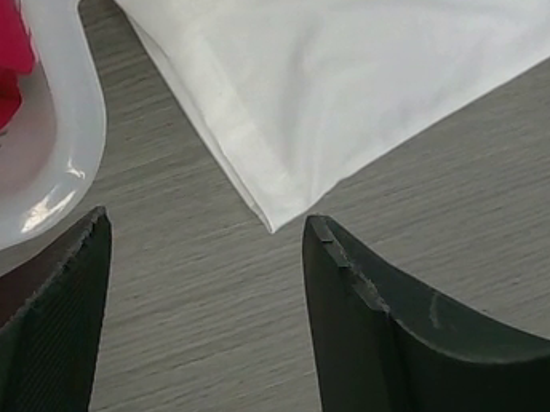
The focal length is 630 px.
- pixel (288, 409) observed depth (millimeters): 329
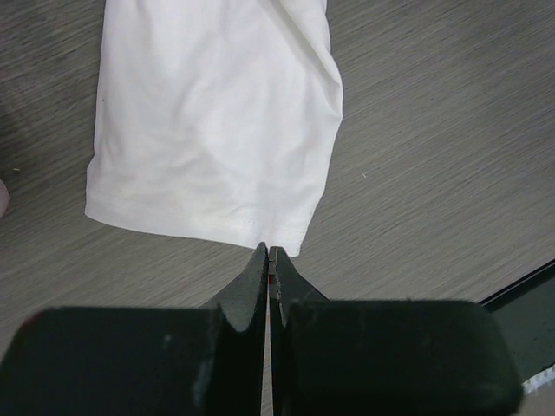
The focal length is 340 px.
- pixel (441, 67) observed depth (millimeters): 263
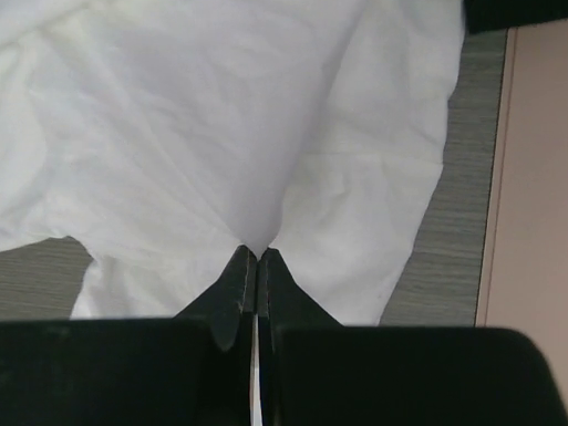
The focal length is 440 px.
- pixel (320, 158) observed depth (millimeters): 208
